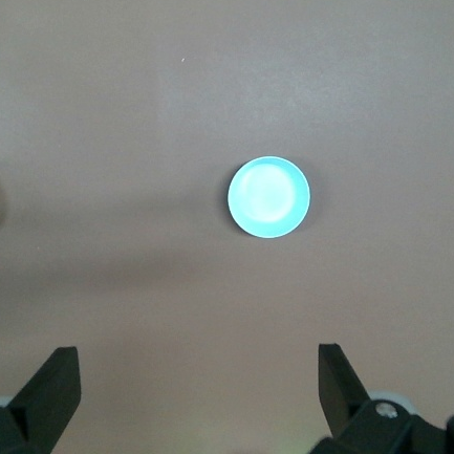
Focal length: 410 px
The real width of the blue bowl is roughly 12.1 cm.
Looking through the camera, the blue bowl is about 61.8 cm away.
